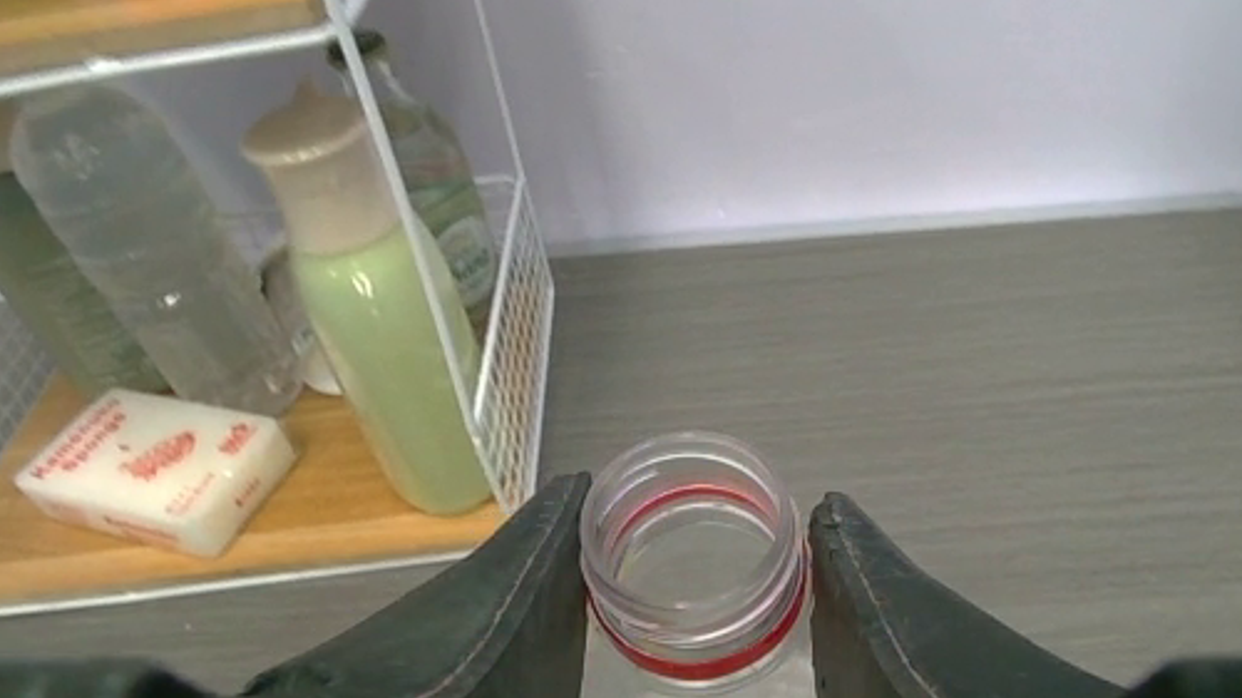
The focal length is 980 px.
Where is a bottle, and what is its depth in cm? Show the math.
Position in the image: (108, 177)
Edge pixels: (99, 289), (218, 217)
Apparent size = sqrt((218 - 99)**2 + (289 - 217)**2) = 139 px
Real size ~ 6.2 cm
Distance from the camera = focal length * real size / apparent size = 980 * 6.2 / 139 = 43.7 cm
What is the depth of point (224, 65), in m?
0.54
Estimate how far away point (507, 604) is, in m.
0.10
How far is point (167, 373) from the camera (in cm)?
48.7
